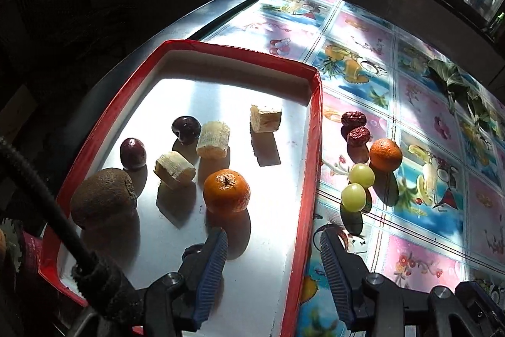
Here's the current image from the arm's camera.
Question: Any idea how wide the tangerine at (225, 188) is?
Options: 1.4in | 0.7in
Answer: 1.4in

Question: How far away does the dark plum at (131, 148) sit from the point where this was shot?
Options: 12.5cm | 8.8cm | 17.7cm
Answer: 17.7cm

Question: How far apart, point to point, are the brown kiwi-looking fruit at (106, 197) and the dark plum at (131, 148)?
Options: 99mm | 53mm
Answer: 53mm

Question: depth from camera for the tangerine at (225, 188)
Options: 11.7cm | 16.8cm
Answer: 16.8cm

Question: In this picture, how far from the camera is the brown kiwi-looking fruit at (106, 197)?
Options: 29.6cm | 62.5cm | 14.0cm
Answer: 14.0cm

